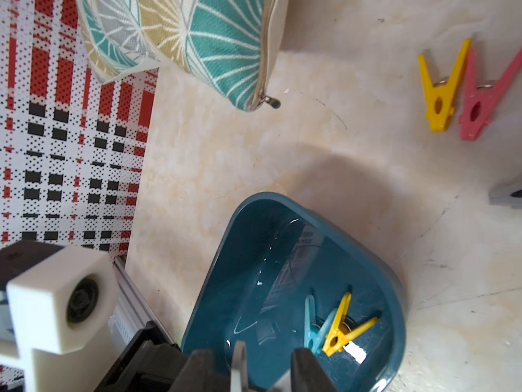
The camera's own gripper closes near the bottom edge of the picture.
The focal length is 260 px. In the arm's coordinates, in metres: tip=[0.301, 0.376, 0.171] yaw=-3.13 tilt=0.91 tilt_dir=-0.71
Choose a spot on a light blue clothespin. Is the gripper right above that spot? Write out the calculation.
Light blue clothespin: at (315, 337)
Going straight down, the gripper lands at: (386, 307)
Gap right in the picture ≈ -0.058 m
Gap up in the picture ≈ -0.031 m
Picture right, in the arm's axes = (cos(yaw), sin(yaw)) = (cos(-3.13), sin(-3.13)) = (-1.000, -0.012)
Picture up, in the arm's axes = (-sin(yaw), cos(yaw)) = (0.012, -1.000)
Move = gap right × picture right + gap up × picture up = -0.058 × (-1.000, -0.012) + (-0.031) × (0.012, -1.000) = (0.058, 0.032) m
Target = tip + move = (0.301, 0.376) + (0.058, 0.032) = (0.359, 0.408) m
Distance to move = √(0.058² + 0.032²) = 0.066 m
Lined up (within 0.02 m)? 0.066 ≥ 0.02, so no
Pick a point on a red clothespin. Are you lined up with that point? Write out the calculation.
Red clothespin: at (480, 100)
Going straight down, the gripper lands at: (386, 307)
Gap right in the picture ≈ 0.063 m
Gap up in the picture ≈ 0.132 m
Picture right, in the arm's axes = (cos(yaw), sin(yaw)) = (cos(-3.13), sin(-3.13)) = (-1.000, -0.012)
Picture up, in the arm's axes = (-sin(yaw), cos(yaw)) = (0.012, -1.000)
Move = gap right × picture right + gap up × picture up = 0.063 × (-1.000, -0.012) + 0.132 × (0.012, -1.000) = (-0.061, -0.133) m
Target = tip + move = (0.301, 0.376) + (-0.061, -0.133) = (0.240, 0.243) m
Distance to move = √((-0.061)² + (-0.133)²) = 0.146 m
Lined up (within 0.02 m)? 0.146 ≥ 0.02, so no
